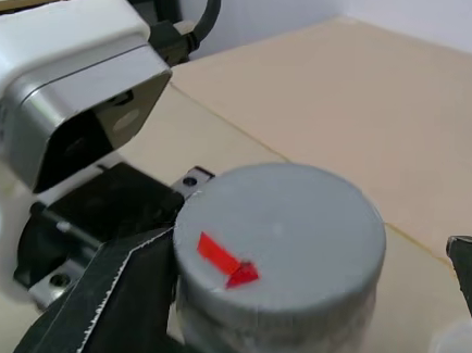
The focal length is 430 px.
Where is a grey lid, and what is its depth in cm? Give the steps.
Pixel: (296, 221)
Opposite edges: (175, 250), (384, 250)
Size in pixels = 384 - 175 = 209 px
True size ≈ 4.5 cm
Depth = focal length * true size / size in pixels = 430 * 4.5 / 209 = 9.3 cm
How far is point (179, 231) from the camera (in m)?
0.09
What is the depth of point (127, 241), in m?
0.08
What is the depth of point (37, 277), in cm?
14.3
